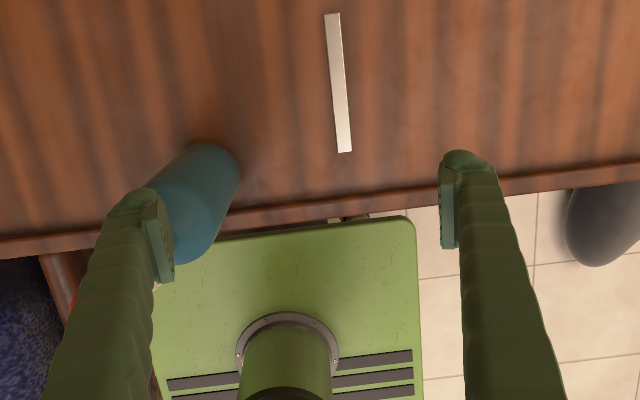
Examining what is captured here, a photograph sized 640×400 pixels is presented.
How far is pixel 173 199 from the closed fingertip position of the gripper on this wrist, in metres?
0.109

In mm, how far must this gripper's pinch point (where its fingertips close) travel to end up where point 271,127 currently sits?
209

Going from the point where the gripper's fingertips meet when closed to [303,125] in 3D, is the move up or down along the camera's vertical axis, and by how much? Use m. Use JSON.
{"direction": "up", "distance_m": 0.075}

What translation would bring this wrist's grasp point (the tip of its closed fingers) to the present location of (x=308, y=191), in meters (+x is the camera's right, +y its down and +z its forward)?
(-0.003, -0.011, 0.215)

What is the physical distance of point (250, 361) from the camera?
0.736 m

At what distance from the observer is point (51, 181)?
43.5cm

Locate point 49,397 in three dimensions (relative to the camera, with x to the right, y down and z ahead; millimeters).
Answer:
(-58, 42, 94)

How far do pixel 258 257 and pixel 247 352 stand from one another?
0.570ft

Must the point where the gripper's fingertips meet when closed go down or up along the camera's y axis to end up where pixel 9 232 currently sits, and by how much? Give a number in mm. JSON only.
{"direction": "down", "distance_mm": 31}

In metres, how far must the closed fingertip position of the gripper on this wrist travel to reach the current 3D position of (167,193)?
0.114

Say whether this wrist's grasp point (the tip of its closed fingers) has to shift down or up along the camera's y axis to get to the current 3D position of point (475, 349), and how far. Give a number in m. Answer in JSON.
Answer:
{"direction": "down", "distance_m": 0.030}

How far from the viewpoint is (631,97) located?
430 millimetres

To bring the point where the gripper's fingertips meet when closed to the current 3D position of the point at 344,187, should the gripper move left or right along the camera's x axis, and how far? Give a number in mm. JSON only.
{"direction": "right", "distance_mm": 34}

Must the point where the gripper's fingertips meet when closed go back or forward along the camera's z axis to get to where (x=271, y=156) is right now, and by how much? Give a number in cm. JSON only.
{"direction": "forward", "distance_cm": 20.1}

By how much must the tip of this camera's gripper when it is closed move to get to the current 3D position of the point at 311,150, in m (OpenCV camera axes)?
(0.000, -0.052, 0.201)

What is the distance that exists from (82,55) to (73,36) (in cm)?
1.7

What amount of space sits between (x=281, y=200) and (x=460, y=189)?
279mm

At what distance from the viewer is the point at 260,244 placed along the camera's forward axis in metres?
0.756

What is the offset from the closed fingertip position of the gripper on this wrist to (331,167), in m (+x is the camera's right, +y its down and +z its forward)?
(0.020, -0.035, 0.208)

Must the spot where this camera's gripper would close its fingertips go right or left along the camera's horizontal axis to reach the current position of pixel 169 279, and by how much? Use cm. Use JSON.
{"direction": "left", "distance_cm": 6.1}
